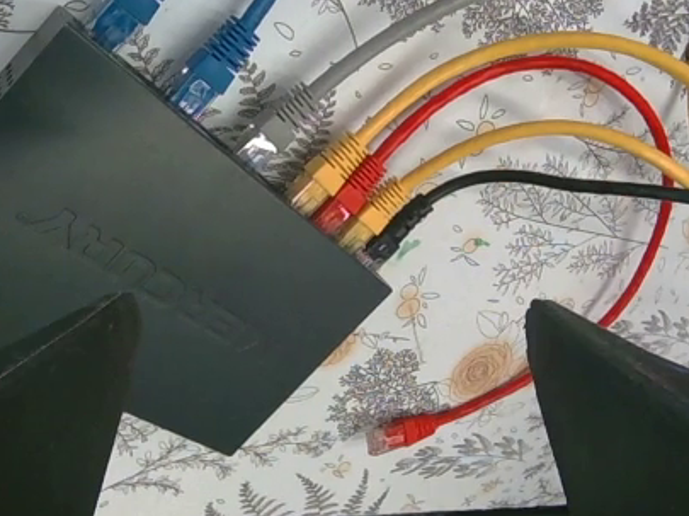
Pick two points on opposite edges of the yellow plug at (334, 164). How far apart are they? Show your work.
Physical span ≈ 3.4 cm
Endpoints: (293, 206), (358, 141)
Apparent span = √((358 − 293)² + (206 − 141)²) = 92 px
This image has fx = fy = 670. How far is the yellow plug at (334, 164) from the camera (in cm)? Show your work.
Depth = focal length × physical span / apparent span = 670 × 3.4 / 92 = 24.8 cm
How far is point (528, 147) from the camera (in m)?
0.304
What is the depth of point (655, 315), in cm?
42.0
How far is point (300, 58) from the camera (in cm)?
23.7
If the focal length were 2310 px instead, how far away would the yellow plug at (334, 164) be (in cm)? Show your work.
Depth = focal length × physical span / apparent span = 2310 × 3.4 / 92 = 85.4 cm
